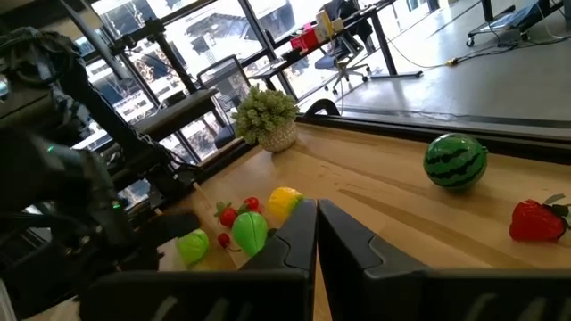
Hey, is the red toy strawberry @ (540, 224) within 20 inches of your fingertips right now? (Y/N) Y
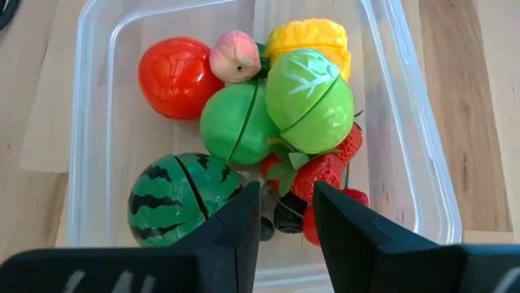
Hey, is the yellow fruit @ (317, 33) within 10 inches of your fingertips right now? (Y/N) Y
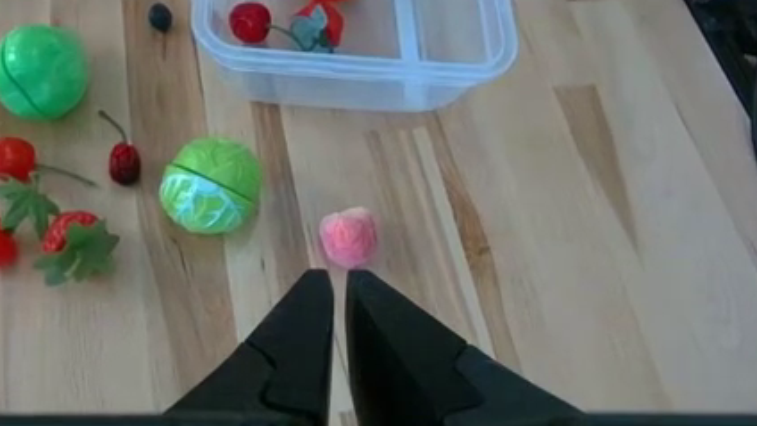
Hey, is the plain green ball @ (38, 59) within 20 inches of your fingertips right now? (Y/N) Y
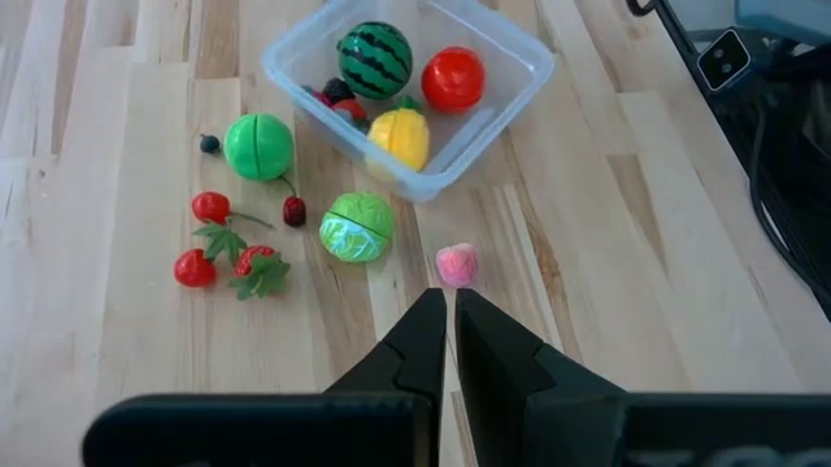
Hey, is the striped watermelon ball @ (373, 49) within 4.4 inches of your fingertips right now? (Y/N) N
